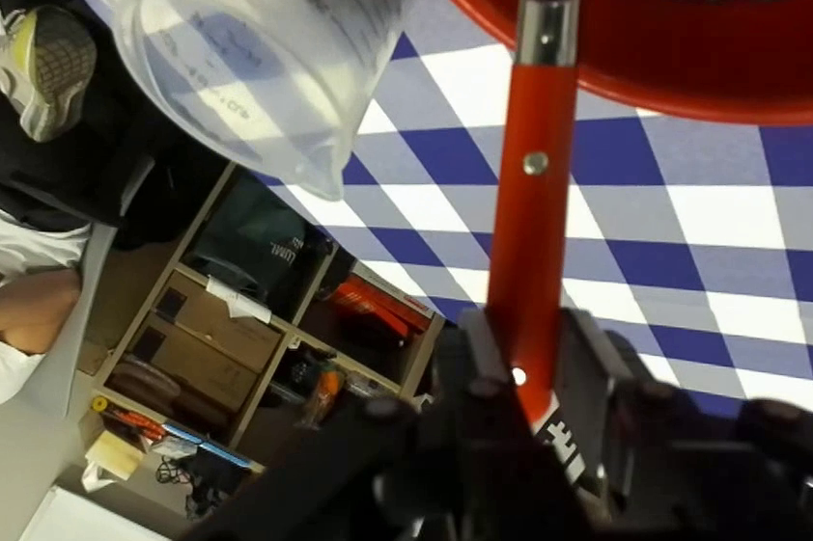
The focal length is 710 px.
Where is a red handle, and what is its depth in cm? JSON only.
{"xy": [529, 230], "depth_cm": 15.2}
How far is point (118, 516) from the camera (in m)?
2.09
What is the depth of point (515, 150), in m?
0.15
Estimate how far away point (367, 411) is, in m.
0.12
